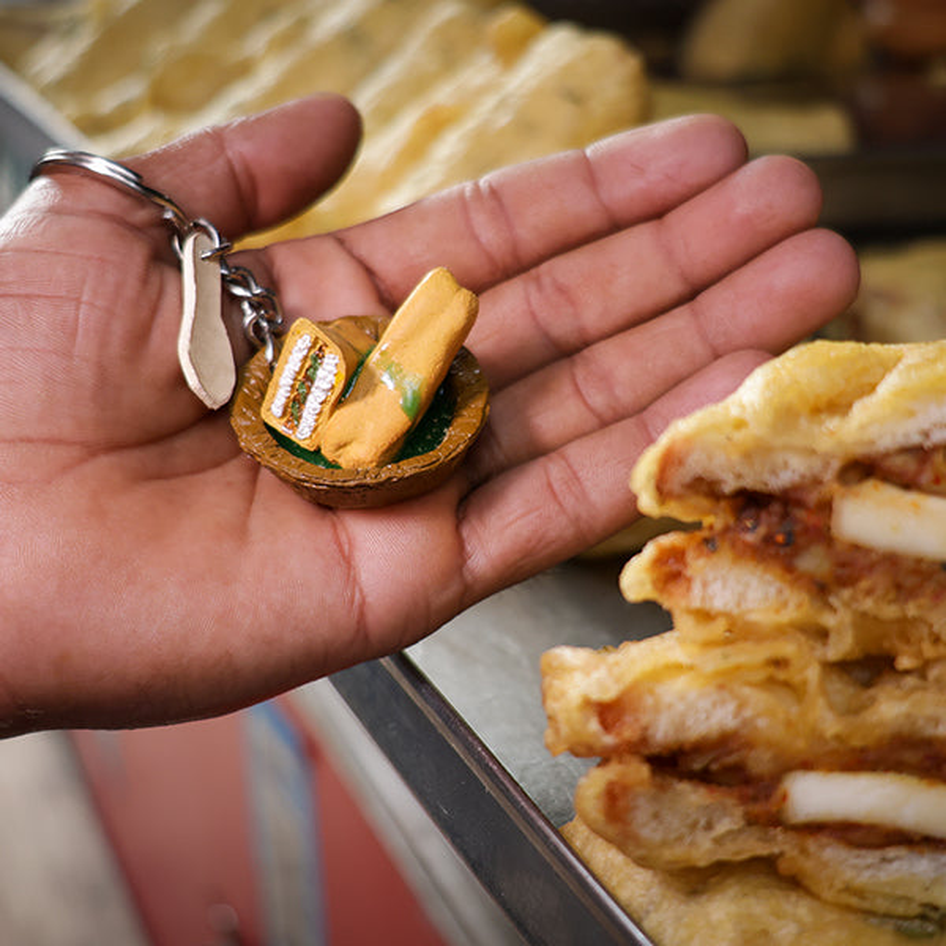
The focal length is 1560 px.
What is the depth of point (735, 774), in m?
0.238
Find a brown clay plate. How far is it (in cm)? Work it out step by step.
Location: (379, 478)
Endpoints: (243, 446), (480, 431)
Apparent size = √((480 − 243)² + (446 − 431)²) = 237 px
Real size ≈ 4.4 cm
Distance from the camera = focal length × real size / apparent size = 1560 × 4.4 / 237 = 29.0 cm
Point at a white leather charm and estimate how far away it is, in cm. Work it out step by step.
Location: (204, 325)
Endpoints: (194, 230), (213, 409)
Apparent size = √((213 − 194)² + (409 − 230)²) = 180 px
Real size ≈ 3.6 cm
Distance from the camera = focal length × real size / apparent size = 1560 × 3.6 / 180 = 31.2 cm
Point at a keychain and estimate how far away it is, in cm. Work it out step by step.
Location: (322, 369)
Endpoints: (32, 174), (461, 458)
Apparent size = √((461 − 32)² + (458 − 174)²) = 514 px
Real size ≈ 9.8 cm
Distance from the camera = focal length × real size / apparent size = 1560 × 9.8 / 514 = 29.7 cm
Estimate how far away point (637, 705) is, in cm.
23.5
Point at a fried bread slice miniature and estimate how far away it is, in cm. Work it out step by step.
Location: (401, 374)
Endpoints: (342, 467), (458, 284)
Apparent size = √((458 − 342)² + (467 − 284)²) = 217 px
Real size ≈ 4.1 cm
Distance from the camera = focal length × real size / apparent size = 1560 × 4.1 / 217 = 29.5 cm
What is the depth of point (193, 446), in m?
0.313
